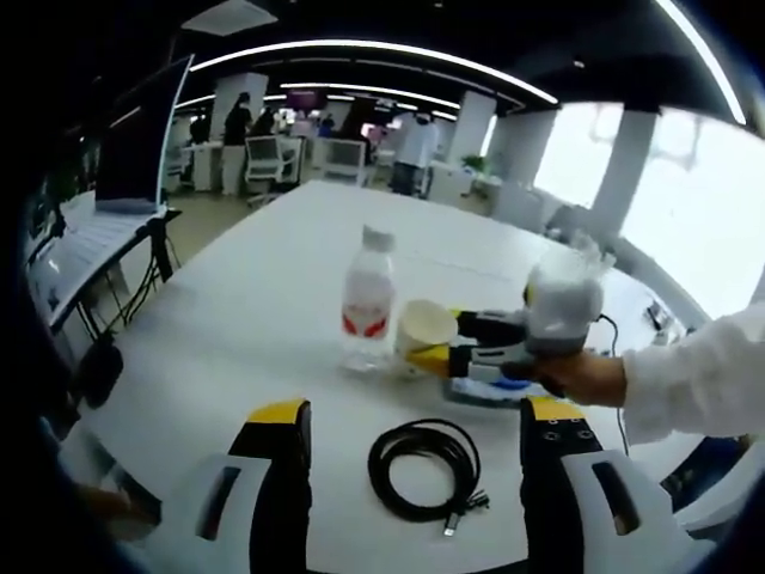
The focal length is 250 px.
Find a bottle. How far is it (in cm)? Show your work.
Position in the image: (367, 298)
Edges: (344, 297), (392, 301)
Span in the image = √((392 − 344)² + (301 − 297)²) = 48 px
Real span ≈ 4.8 cm
Depth = focal length × real span / span in the image = 250 × 4.8 / 48 = 25.0 cm
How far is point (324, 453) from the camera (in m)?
0.20
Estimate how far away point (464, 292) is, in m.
0.51
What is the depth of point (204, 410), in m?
0.19
